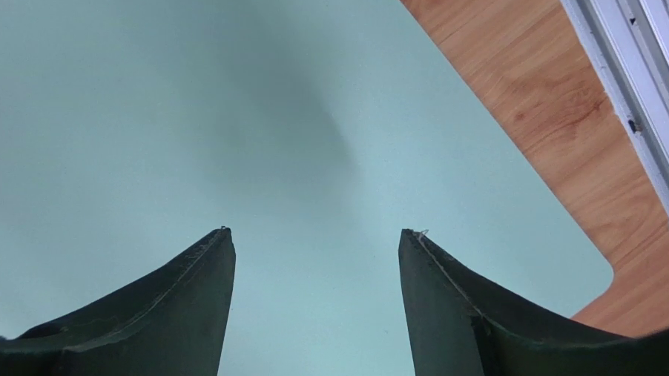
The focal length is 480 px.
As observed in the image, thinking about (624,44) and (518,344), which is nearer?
(518,344)

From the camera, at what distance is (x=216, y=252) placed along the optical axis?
0.125 m

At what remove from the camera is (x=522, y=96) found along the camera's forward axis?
0.637 feet

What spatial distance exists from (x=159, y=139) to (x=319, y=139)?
61mm

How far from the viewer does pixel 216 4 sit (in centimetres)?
16.8

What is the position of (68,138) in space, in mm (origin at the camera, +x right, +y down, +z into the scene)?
(-99, -18, 173)

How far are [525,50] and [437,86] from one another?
0.124ft

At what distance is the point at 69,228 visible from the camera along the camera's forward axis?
0.601 ft

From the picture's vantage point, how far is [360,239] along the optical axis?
0.662 feet

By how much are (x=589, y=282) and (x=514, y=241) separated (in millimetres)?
45

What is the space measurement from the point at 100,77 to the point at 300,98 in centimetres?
7.3

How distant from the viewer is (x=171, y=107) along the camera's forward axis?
0.175 metres

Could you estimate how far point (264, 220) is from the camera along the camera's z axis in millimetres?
193

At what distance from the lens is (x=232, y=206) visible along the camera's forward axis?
0.190 m

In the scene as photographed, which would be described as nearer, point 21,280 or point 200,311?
point 200,311

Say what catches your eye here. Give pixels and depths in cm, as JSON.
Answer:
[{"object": "green folder", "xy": [182, 101], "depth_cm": 17.5}]

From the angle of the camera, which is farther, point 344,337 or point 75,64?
point 344,337

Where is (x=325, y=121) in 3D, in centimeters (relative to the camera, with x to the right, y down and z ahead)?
(-0.4, -2.6, 18.5)
